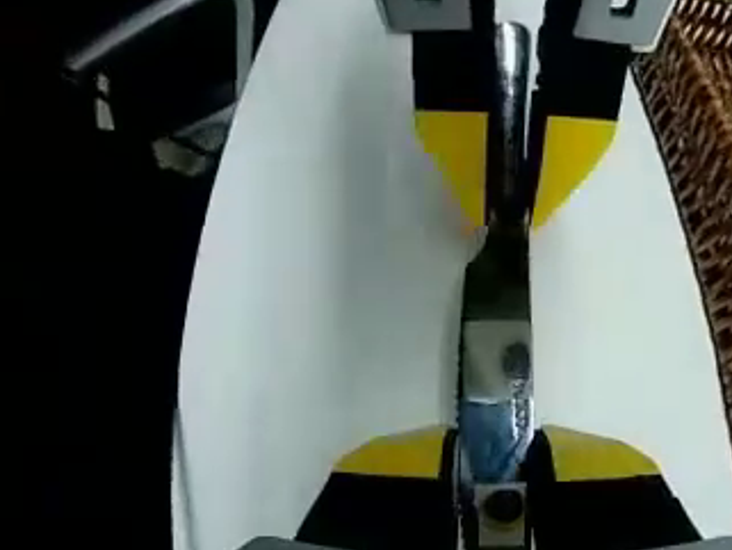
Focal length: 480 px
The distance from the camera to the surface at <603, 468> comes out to 8.1 cm.
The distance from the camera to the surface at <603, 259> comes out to 18.7 cm.
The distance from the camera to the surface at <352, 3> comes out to 27.4 cm.
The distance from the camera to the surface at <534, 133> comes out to 12.2 cm.
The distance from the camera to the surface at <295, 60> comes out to 25.3 cm.
